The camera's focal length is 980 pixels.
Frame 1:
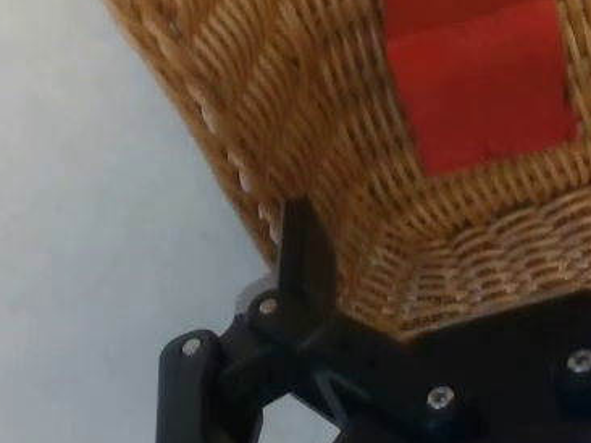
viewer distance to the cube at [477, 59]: 28 cm
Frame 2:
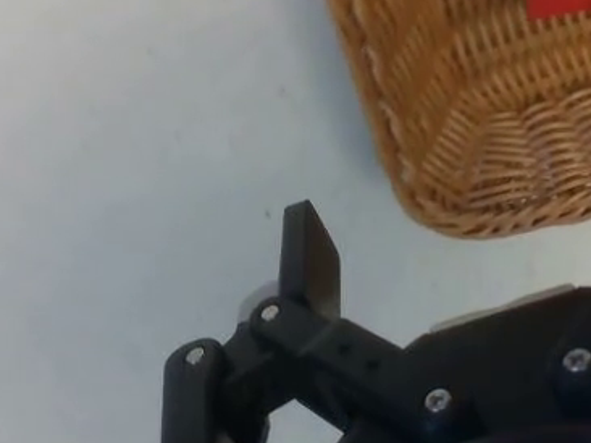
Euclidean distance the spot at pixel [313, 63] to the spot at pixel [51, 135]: 13 cm
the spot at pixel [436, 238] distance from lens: 49 cm
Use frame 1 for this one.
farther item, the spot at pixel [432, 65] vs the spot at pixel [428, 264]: the spot at pixel [428, 264]
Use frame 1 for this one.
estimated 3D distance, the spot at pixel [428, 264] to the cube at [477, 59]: 13 cm
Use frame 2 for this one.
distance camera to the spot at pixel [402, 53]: 38 cm
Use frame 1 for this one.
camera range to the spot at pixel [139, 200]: 41 cm
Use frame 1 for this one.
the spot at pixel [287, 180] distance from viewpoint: 34 cm
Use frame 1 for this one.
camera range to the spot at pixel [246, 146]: 32 cm
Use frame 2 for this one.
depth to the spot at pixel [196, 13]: 42 cm
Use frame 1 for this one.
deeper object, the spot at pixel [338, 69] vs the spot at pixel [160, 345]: the spot at pixel [160, 345]
